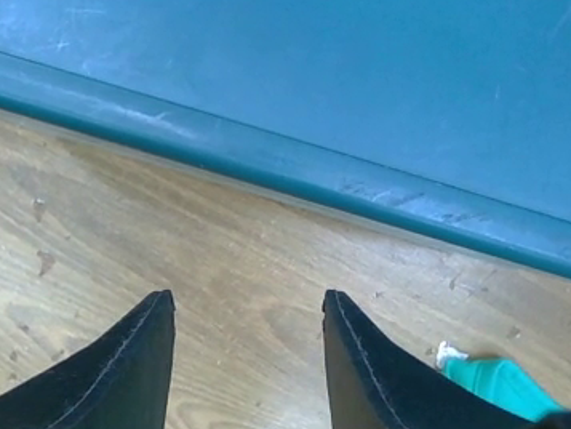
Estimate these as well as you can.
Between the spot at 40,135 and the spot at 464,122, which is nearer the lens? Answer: spot at 464,122
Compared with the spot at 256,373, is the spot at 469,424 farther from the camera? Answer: No.
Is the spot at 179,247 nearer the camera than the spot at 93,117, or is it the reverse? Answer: spot at 93,117
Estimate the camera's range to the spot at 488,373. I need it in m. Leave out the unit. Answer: 0.338
